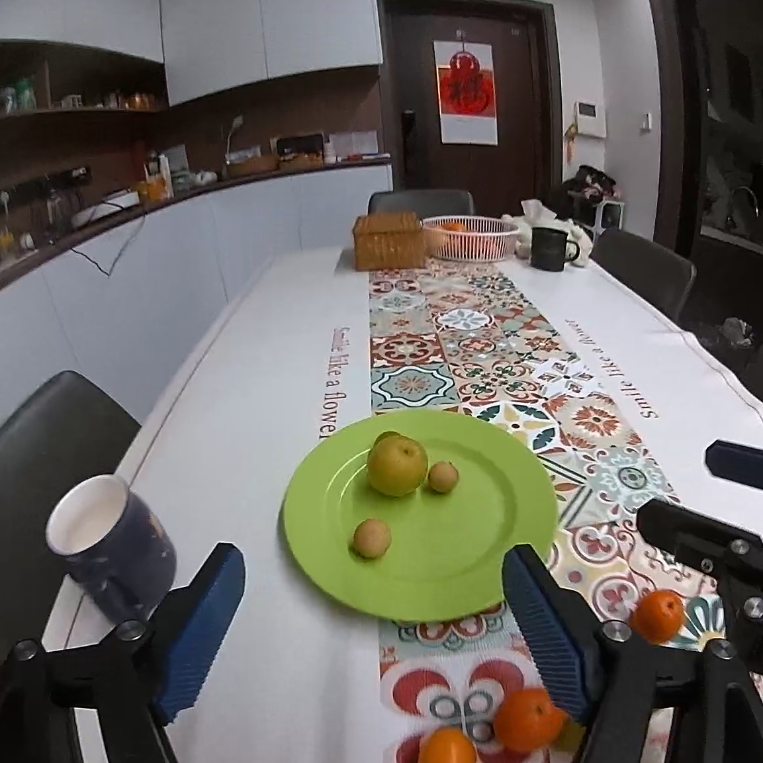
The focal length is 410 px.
**Question:** If the gripper traveled in a straight line from the camera to each object, which trip would be longer, the dark blue mug at [118, 552] or the black mug at [548, 241]?
**Answer:** the black mug

**Question:** If the photo were rotated a quarter turn counterclockwise, would the dark blue mug at [118, 552] end up nearer the top or bottom?
**Answer:** bottom

**Question:** Which way should the camera pan to push the dark blue mug at [118, 552] further from the centre of the view, left or right?
**Answer:** right

**Question:** If this scene were split into depth-ordered layers for compositing, would the layer for the black mug at [548, 241] sit below the layer for the dark blue mug at [118, 552]?
**Answer:** yes

**Question:** Which direction, right or left, would you tug the black mug at [548, 241] to get it nearer the middle of the image?
**Answer:** left

